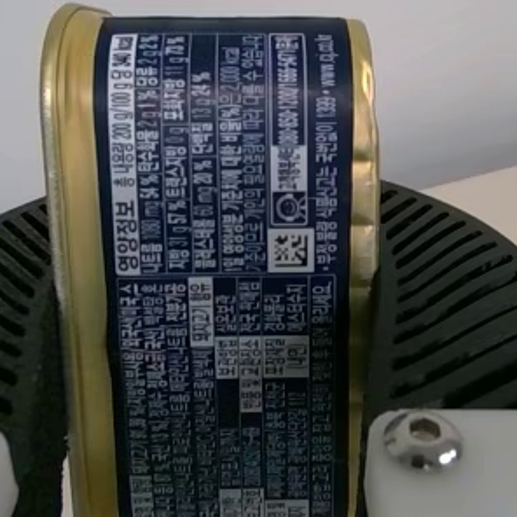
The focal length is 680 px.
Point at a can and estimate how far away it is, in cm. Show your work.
Location: (220, 285)
Endpoints: (58, 281), (376, 261)
Span in pixels = √((376 − 58)² + (281 − 261)²) = 319 px
True span ≈ 4.6 cm
Distance = focal length × true span ÷ span in pixels = 680 × 4.6 ÷ 319 = 9.8 cm
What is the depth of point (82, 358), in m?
0.100
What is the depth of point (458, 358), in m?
0.086
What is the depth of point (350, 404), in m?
0.105
